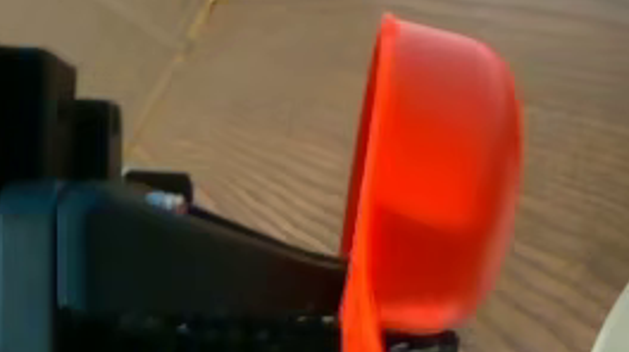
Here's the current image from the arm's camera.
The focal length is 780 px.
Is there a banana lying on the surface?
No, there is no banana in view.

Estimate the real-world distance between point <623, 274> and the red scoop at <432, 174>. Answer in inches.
approx. 9.0 inches

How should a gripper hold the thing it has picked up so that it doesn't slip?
Keep a firm, steady grip on its handle and move it slowly.

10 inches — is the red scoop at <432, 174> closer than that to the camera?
yep

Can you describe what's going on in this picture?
A black gripper reaches in from the left, with a bright red, rounded scoop or measuring cup at its end. Behind it is a brown surface with a wood-like grain, and a pale curved edge shows at the lower right. The picture is somewhat blurry.

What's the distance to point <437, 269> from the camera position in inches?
approx. 5.1 inches

